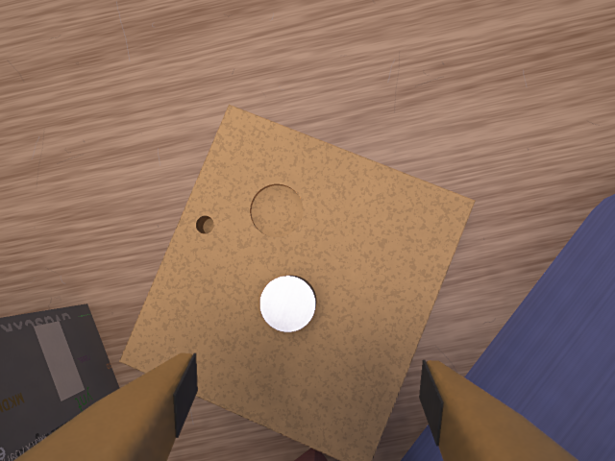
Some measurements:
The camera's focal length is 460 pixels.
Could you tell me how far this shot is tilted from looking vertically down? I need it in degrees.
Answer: 5 degrees.
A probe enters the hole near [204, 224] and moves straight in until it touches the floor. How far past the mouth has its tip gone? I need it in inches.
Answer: 0.4 in.
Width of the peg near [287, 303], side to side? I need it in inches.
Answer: 0.8 in.
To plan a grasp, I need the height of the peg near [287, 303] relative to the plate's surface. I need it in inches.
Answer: 0.6 in.
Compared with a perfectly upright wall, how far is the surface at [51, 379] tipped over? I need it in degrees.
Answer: 0 degrees.
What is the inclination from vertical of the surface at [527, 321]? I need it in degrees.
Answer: 0 degrees.
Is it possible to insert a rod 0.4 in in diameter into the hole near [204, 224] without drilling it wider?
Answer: No.
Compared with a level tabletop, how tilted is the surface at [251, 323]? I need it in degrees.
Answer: 0 degrees.
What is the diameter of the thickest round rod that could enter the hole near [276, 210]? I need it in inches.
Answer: 0.8 in.
